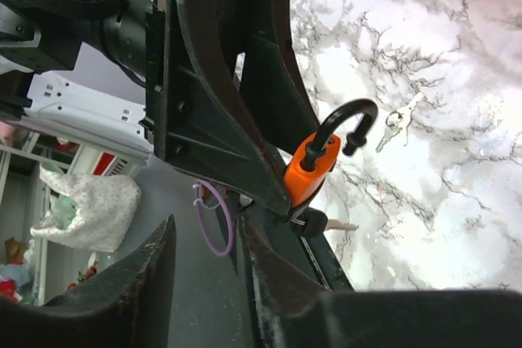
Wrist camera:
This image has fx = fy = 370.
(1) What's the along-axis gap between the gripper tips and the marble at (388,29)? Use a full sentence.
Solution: Looking down the gripper's axis, the fingertips are behind the marble at (388,29) by 0.370 m.
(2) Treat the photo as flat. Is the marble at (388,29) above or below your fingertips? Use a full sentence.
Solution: In the photo, the marble at (388,29) is above the fingertips.
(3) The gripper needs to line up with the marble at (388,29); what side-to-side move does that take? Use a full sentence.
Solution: Measured left/right from the fingertips, the marble at (388,29) sits 0.225 m to the right.
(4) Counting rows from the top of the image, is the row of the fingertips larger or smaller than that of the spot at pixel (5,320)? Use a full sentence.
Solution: The row number is smaller for the fingertips.
